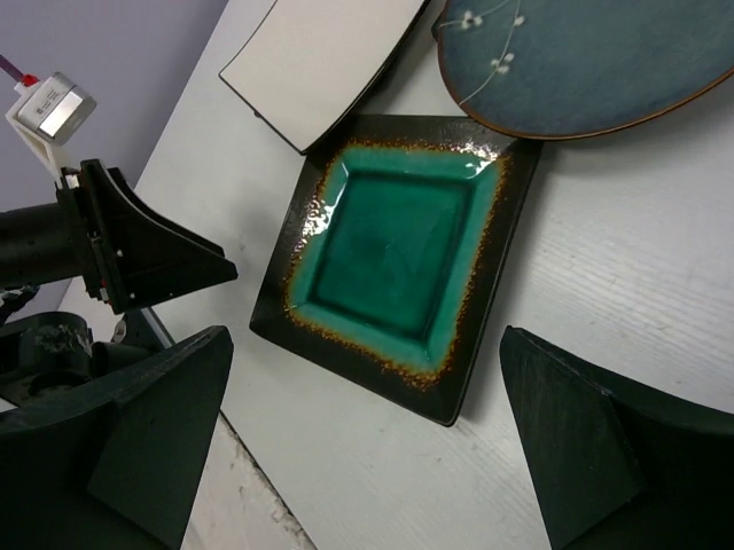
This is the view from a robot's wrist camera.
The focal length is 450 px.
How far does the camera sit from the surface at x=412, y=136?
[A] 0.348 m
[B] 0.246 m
A
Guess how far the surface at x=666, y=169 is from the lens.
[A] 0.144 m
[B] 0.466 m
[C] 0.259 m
C
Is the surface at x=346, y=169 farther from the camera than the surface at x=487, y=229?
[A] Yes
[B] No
A
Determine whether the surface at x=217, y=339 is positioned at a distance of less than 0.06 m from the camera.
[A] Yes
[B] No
B
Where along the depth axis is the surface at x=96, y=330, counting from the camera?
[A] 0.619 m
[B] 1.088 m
A
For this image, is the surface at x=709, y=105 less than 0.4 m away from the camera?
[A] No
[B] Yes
B
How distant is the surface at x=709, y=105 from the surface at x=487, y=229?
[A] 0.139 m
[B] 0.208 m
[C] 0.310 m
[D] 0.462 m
A
